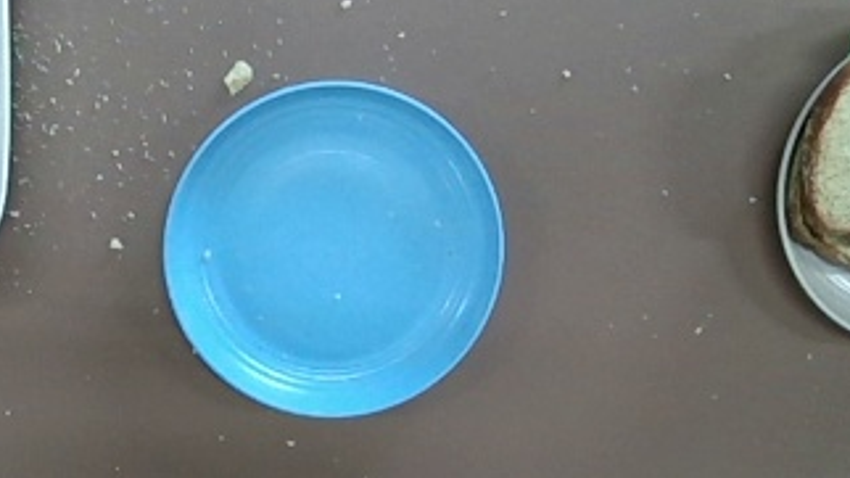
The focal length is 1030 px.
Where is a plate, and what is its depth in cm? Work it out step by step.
Location: (333, 223)
Edges: (164, 249), (502, 249)
Apparent span = 502 - 164 = 338 px
True span ~ 19.7 cm
Distance = focal length * true span / apparent span = 1030 * 19.7 / 338 = 60.0 cm
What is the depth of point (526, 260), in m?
0.62
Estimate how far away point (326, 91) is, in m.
0.58
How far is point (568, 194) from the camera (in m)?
0.62
